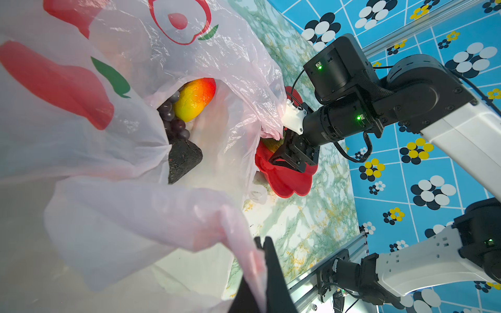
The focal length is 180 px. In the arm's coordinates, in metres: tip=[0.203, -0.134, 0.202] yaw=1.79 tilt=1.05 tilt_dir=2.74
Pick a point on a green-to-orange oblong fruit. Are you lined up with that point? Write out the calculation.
Green-to-orange oblong fruit: at (197, 94)
Going straight down, the gripper lands at: (150, 224)
Error right in the image ≈ 0.018 m
Error up in the image ≈ 0.164 m
Image right, in the arm's axes = (cos(yaw), sin(yaw)) = (cos(1.79), sin(1.79)) = (-0.217, 0.976)
Image up, in the arm's axes = (-sin(yaw), cos(yaw)) = (-0.976, -0.217)
Move = error right × image right + error up × image up = 0.018 × (-0.217, 0.976) + 0.164 × (-0.976, -0.217) = (-0.164, -0.018) m
Target = tip + move = (0.203, -0.134) + (-0.164, -0.018) = (0.039, -0.152) m
Distance to move = √((-0.164)² + (-0.018)²) = 0.165 m
Lined up (within 0.02 m)? 0.165 ≥ 0.02, so no
